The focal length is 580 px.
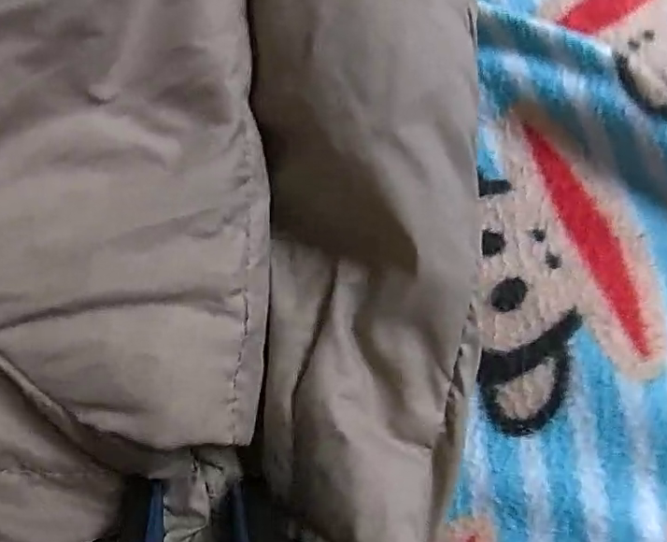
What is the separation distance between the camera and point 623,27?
0.522 feet

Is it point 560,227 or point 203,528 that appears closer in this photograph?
point 203,528

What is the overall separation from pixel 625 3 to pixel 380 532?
0.18 m

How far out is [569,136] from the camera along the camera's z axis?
0.15 metres

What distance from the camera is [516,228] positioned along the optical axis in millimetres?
148

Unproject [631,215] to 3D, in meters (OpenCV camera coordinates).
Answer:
(0.085, -0.018, 0.145)

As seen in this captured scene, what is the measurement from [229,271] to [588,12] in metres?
0.15

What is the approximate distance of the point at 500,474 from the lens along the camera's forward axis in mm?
132

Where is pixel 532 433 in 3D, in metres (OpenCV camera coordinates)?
(0.051, 0.038, 0.134)

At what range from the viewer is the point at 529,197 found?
0.15 meters

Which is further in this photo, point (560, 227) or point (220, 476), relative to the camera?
point (560, 227)

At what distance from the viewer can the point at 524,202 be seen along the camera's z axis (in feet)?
0.49

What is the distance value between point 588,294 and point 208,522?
0.358 feet

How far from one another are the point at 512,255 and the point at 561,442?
0.05 m

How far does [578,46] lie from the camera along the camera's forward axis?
15.8cm

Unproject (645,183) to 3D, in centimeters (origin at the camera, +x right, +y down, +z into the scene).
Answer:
(9.1, -2.7, 14.6)

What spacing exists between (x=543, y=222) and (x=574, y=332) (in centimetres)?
3.0

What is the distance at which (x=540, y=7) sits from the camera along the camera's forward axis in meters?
0.17

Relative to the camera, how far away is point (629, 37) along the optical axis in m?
0.16

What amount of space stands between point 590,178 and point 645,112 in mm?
32
